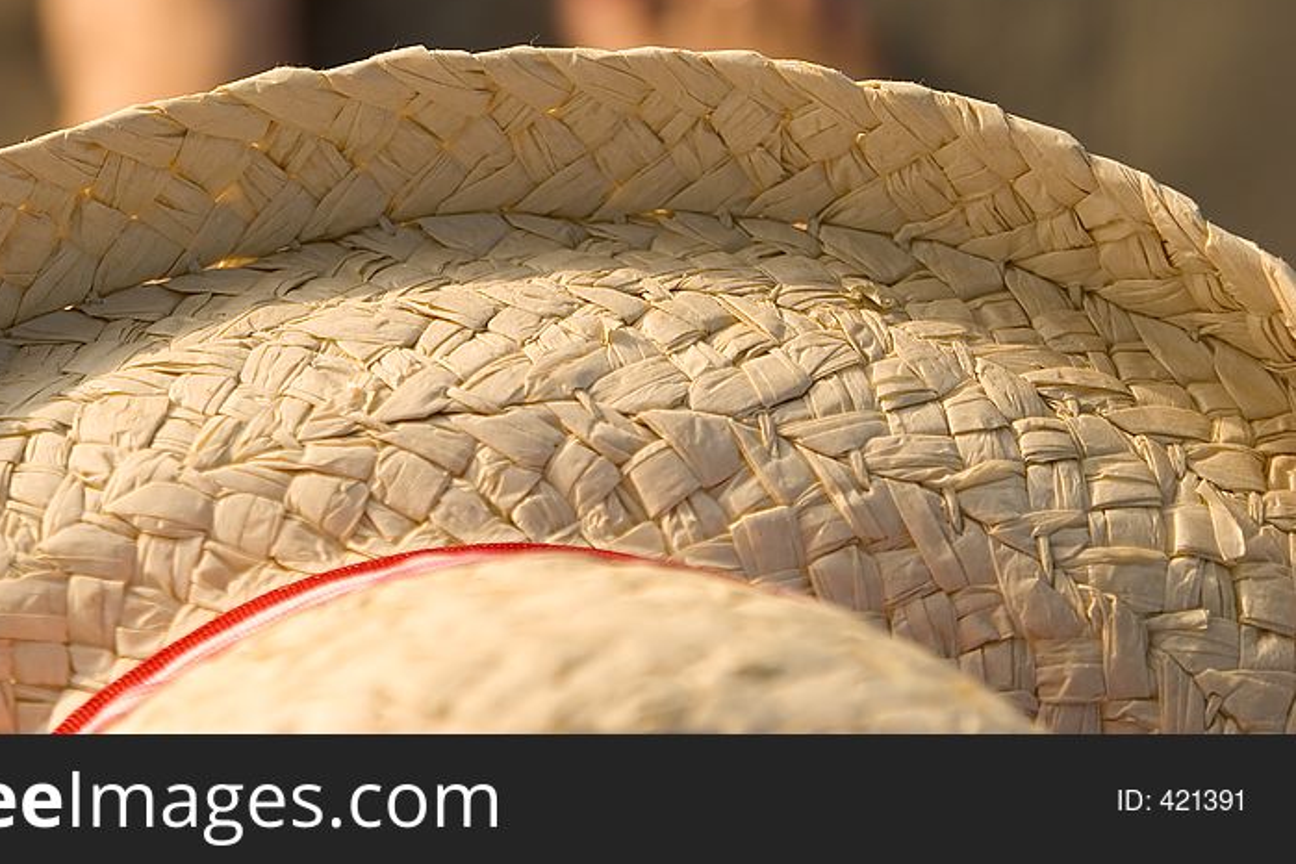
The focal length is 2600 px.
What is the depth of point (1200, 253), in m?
0.46
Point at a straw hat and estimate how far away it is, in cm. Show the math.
Position in the image: (540, 655)
Edge pixels: (80, 707), (1022, 722)
Apparent size = √((1022 − 80)² + (722 − 707)²) = 942 px
Real size ≈ 14.0 cm
Distance from the camera = focal length × real size / apparent size = 2600 × 14.0 / 942 = 38.6 cm
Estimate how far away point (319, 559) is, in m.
0.43
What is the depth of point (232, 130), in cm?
46.5
